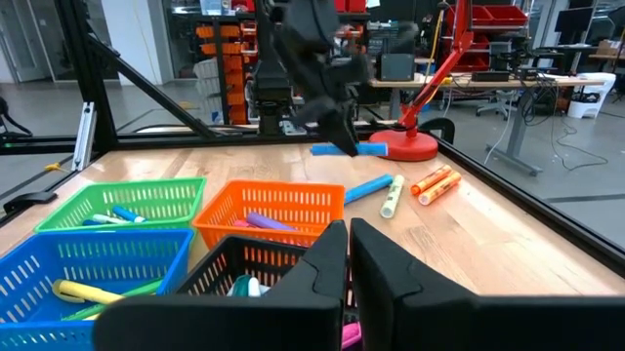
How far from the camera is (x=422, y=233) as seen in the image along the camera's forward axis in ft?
1.34

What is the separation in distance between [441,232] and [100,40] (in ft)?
2.40

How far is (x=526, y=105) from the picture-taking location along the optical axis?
8.274ft

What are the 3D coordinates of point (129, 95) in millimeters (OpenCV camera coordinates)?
(-2541, -1146, 4357)

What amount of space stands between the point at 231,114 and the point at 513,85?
214.6cm

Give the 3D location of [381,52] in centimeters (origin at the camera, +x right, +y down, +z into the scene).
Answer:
(49.2, -91.4, 230.0)

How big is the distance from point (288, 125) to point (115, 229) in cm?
50.2

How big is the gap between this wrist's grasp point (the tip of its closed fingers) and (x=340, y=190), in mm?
282

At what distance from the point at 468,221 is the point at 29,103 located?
4.78 meters

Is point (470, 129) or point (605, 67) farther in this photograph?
point (605, 67)

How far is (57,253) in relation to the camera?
30.5 cm

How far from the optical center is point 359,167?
61.1 centimetres

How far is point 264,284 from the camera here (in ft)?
1.00

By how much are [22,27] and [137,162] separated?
17.908 ft

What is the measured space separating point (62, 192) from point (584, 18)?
5040 millimetres

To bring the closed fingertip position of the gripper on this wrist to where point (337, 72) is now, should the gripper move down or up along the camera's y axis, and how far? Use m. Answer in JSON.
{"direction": "up", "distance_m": 0.166}

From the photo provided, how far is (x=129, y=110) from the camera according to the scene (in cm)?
363.0

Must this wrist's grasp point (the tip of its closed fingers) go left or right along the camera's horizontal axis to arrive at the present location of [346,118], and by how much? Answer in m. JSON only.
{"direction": "right", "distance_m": 0.037}

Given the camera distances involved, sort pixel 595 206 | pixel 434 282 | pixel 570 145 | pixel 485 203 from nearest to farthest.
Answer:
pixel 434 282 < pixel 485 203 < pixel 595 206 < pixel 570 145

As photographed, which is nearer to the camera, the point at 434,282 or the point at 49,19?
the point at 434,282

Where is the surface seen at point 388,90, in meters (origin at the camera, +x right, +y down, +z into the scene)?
(0.580, -0.682, 2.465)

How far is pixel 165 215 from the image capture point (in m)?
0.42

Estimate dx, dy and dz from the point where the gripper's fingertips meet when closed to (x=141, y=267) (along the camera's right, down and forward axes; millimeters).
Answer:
(-185, 72, 210)

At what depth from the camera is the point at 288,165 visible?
0.62 meters

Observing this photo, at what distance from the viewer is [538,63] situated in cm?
350.0

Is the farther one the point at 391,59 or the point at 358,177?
the point at 391,59

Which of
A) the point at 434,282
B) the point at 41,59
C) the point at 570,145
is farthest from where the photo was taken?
the point at 41,59
